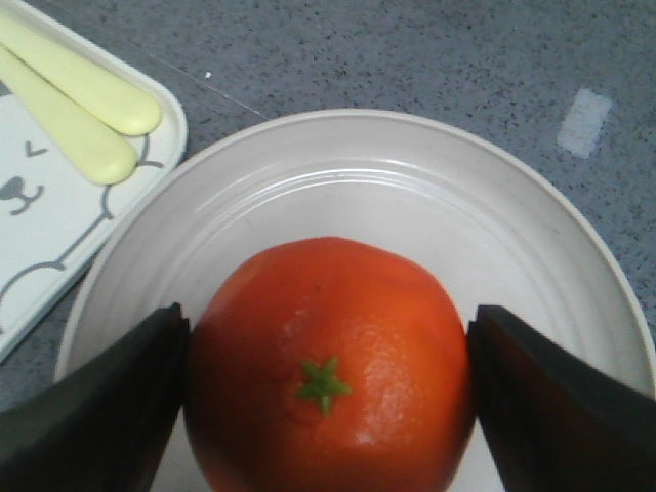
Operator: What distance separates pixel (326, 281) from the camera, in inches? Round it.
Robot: About 4 in.
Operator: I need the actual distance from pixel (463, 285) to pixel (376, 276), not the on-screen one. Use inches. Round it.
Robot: About 4 in.
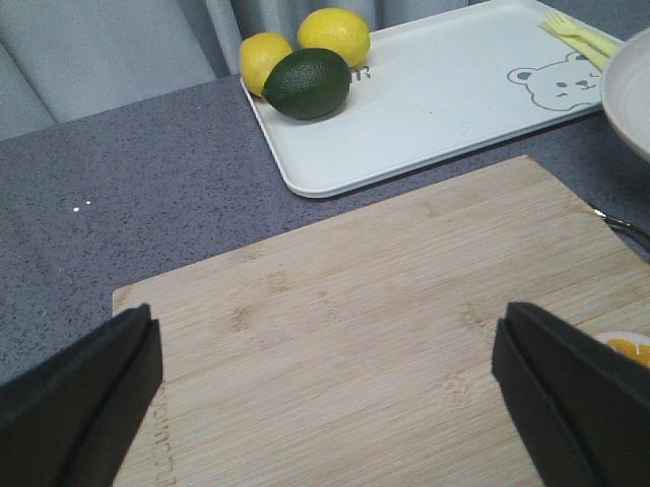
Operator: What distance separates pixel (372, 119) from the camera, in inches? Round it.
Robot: About 19 in.
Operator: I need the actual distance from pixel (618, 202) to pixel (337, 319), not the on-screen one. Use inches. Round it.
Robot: About 9 in.
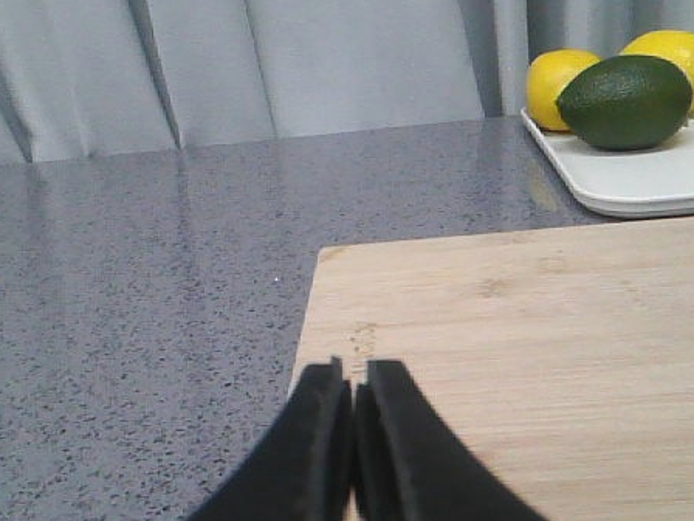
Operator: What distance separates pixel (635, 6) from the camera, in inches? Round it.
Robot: About 26 in.
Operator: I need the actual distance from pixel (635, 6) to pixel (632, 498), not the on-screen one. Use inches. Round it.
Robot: About 22 in.
